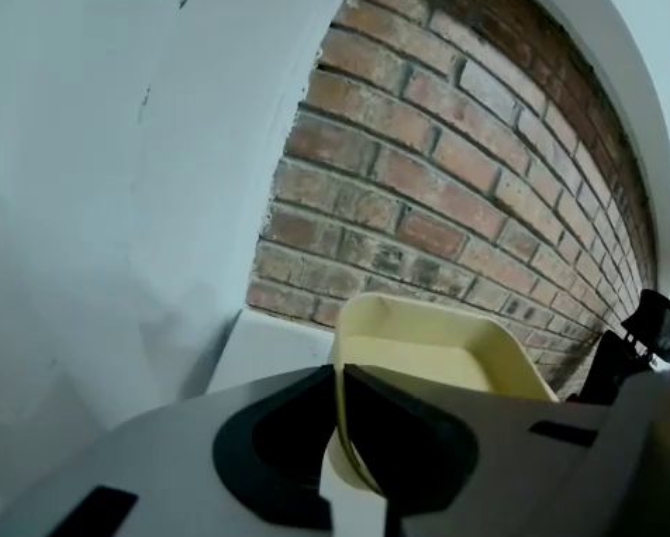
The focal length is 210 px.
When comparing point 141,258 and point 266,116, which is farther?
point 266,116

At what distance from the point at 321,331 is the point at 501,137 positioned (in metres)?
0.416

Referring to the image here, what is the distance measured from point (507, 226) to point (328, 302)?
0.327m

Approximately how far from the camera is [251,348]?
26.1 centimetres

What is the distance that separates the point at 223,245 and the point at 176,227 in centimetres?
7.7

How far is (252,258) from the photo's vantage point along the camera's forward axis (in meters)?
0.291

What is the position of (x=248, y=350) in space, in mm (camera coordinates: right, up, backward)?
(-112, -107, -256)

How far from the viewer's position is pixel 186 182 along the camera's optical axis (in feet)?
0.348

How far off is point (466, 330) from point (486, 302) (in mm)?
270

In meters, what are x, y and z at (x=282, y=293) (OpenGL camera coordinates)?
(-0.081, -0.039, -0.320)

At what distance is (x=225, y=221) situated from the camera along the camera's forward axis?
0.179 m

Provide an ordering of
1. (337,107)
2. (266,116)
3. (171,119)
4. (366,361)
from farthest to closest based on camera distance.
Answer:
(337,107), (266,116), (366,361), (171,119)

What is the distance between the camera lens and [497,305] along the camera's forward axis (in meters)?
0.369

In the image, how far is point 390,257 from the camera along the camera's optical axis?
1.004 ft

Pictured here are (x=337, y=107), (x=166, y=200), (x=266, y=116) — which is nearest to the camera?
(x=166, y=200)

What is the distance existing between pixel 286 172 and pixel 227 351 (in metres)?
0.237

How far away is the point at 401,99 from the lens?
0.709 ft

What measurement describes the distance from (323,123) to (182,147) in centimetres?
18.7

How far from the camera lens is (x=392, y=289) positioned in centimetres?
33.1

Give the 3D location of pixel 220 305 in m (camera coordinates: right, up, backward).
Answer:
(-0.135, -0.044, -0.231)

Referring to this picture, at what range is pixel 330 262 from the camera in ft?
0.994

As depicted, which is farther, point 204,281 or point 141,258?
point 204,281

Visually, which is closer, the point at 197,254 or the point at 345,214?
the point at 197,254
